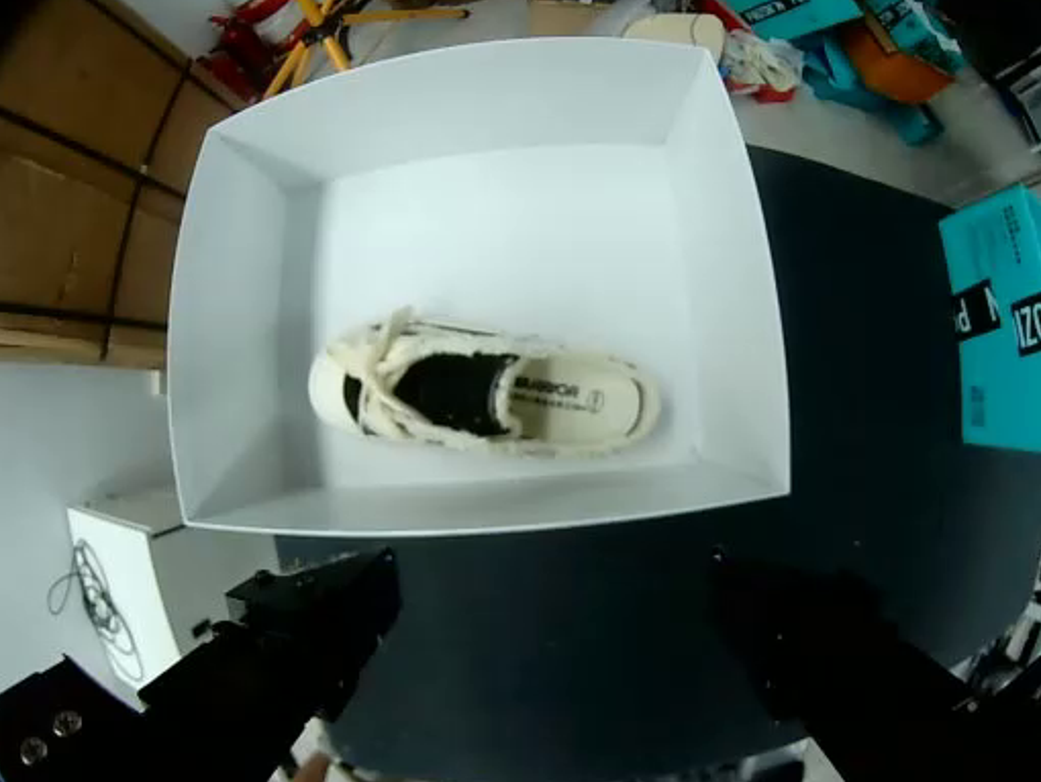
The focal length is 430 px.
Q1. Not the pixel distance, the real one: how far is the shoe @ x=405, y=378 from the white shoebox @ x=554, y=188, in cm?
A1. Around 20.5 cm, point to point.

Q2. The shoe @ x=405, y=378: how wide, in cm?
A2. Looks like 7.2 cm.

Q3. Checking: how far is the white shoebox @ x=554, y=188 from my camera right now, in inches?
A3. The camera is 13.4 in from the white shoebox @ x=554, y=188.

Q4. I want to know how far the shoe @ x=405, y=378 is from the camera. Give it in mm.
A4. Its depth is about 281 mm.

